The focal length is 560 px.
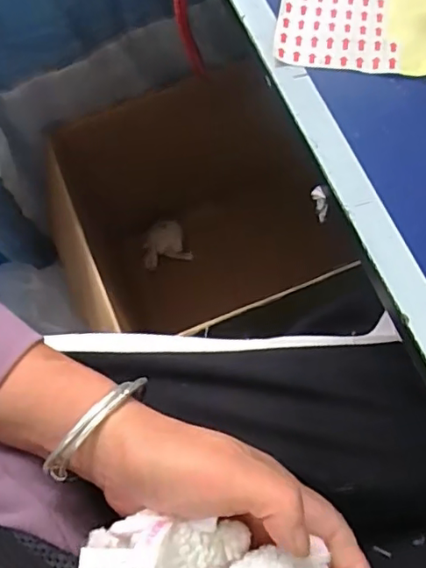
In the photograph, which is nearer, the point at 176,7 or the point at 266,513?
the point at 266,513

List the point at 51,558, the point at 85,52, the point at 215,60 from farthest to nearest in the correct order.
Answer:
the point at 215,60 → the point at 85,52 → the point at 51,558

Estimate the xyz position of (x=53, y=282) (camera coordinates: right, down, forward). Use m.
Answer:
(-0.194, -0.002, 0.688)

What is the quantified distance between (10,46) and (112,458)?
412 mm

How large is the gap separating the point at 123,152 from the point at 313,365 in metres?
0.436

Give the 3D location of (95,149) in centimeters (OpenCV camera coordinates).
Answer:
(-14.0, -16.1, 67.0)

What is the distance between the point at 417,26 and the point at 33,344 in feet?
0.940

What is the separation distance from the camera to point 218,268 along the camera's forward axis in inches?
34.79

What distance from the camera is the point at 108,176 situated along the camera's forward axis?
71.8 centimetres

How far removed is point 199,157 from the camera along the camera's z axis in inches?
27.93

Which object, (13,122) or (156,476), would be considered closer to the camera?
(156,476)

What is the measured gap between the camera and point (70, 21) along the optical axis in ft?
1.687

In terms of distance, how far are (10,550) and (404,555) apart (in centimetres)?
22.0

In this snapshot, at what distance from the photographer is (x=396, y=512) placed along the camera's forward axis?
331 millimetres

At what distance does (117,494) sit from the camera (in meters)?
0.292

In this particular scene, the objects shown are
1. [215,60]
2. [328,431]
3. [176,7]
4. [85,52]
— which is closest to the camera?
[328,431]

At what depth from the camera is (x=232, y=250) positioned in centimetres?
85.1

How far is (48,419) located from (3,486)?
45 mm

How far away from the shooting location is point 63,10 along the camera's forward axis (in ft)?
1.649

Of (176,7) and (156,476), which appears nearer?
(156,476)

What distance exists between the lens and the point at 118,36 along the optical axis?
1.790 feet

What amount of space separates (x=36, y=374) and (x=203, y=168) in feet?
1.574

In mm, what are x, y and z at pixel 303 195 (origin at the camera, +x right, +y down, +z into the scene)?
(125, -121, 754)
